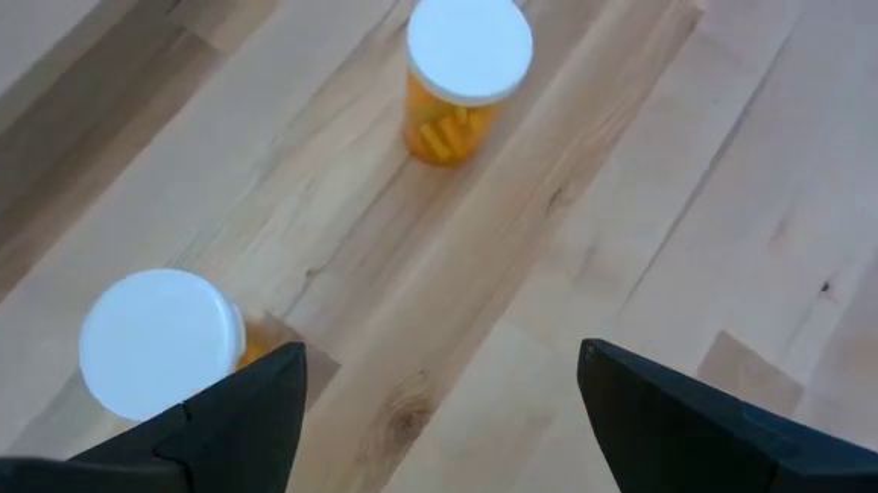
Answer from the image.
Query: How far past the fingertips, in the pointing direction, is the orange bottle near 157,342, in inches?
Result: 1.1 inches.
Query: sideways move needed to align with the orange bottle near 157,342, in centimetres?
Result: Left: 7.9 centimetres.
